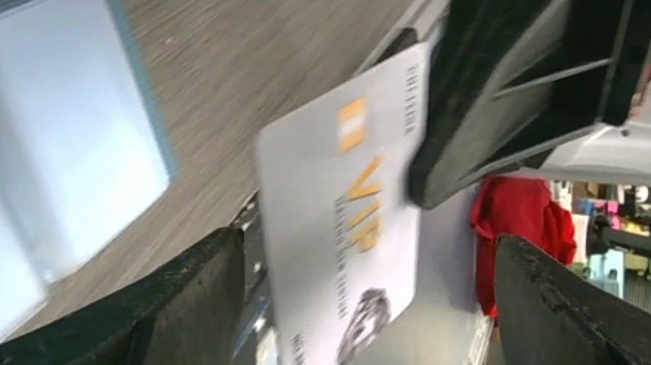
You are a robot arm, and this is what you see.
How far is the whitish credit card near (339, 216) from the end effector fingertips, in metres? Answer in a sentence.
It's 0.009 meters.
